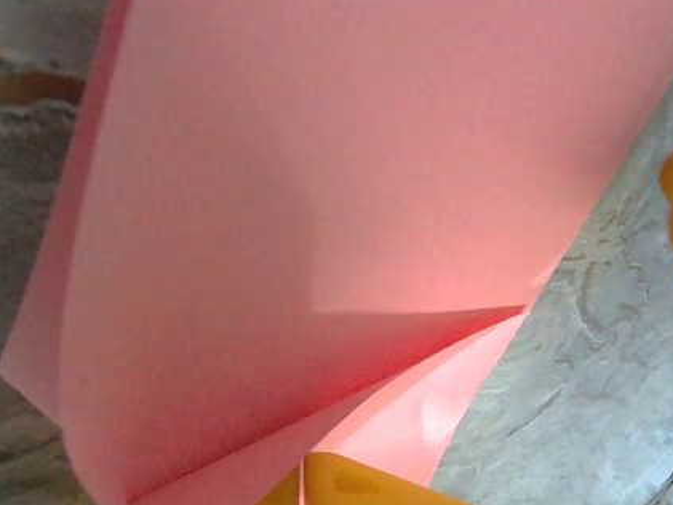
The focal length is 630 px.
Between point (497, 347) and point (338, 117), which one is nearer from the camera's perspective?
point (338, 117)

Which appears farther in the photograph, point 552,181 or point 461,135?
point 552,181

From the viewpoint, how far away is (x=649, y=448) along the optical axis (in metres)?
0.375

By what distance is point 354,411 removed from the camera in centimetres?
9.4

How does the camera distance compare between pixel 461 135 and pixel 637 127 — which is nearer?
pixel 461 135

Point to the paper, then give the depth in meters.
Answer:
(376, 154), 0.070 meters

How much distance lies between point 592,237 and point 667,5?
0.151 feet

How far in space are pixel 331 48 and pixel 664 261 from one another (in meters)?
0.152

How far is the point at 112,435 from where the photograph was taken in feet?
0.200

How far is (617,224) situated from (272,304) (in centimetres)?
9.6

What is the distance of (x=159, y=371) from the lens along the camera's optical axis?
62 mm

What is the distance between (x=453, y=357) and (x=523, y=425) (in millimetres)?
68

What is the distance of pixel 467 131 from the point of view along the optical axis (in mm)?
80

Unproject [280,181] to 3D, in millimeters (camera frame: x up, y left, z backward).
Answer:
(7, 6, -62)

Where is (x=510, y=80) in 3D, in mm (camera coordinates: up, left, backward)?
(22, -22, -81)

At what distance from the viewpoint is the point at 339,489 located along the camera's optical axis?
0.077 metres

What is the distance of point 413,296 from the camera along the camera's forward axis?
0.091 meters

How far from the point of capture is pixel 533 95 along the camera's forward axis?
0.087 m
